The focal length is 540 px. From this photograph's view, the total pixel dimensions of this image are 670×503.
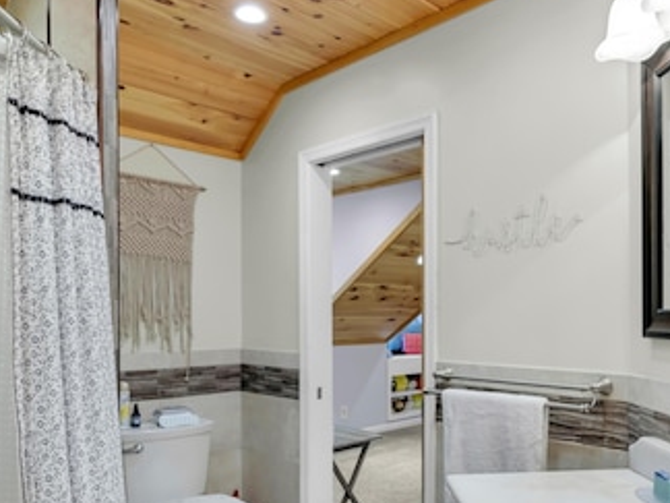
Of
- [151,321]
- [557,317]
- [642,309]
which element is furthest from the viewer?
[151,321]

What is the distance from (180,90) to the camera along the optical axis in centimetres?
275

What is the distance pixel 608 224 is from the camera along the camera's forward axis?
149cm

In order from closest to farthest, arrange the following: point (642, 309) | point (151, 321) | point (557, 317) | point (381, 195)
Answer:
point (642, 309)
point (557, 317)
point (151, 321)
point (381, 195)

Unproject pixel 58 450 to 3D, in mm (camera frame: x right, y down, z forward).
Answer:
(-629, 476, 1368)

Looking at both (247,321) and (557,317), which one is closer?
(557,317)

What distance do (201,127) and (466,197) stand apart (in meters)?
1.55

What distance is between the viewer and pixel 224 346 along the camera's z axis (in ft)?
9.77

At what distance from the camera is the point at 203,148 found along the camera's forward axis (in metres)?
3.03

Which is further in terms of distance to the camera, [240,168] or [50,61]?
[240,168]

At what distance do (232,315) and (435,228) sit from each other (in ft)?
4.67

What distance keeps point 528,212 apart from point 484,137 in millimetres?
331

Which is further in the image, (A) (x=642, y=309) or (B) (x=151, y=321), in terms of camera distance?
(B) (x=151, y=321)

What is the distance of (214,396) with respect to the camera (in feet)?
9.55

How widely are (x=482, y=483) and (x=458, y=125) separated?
1.27 metres

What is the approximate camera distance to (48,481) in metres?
1.34

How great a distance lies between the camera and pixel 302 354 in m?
2.54

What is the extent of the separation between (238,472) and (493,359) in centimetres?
174

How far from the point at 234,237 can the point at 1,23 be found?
1.71m

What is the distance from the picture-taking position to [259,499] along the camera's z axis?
2.77m

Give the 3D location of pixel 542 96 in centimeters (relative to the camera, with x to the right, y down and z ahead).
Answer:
(68, -50, 172)

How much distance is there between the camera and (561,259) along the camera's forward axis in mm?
1611

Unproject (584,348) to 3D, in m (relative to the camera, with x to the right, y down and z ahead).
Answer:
(0.77, 0.30, 1.52)
